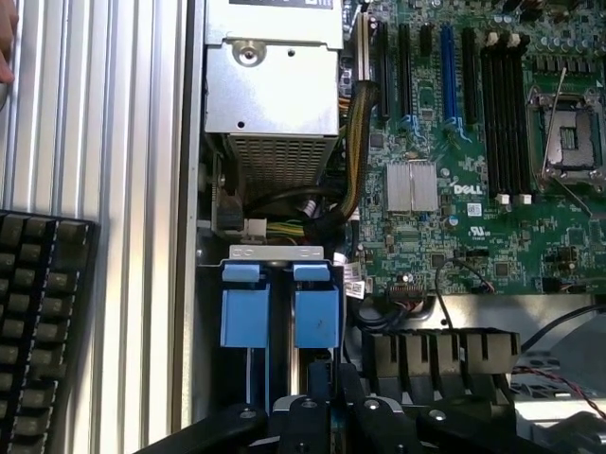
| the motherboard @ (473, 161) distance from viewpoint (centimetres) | 33 |
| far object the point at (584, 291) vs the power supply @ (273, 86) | point at (584, 291) |
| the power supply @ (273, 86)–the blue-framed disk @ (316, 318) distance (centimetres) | 11 |
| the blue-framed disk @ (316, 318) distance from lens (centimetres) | 17 |
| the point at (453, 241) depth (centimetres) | 32 |
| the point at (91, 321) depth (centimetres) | 32 |
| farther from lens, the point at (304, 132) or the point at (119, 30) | point at (119, 30) |
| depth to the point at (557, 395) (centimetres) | 24 |
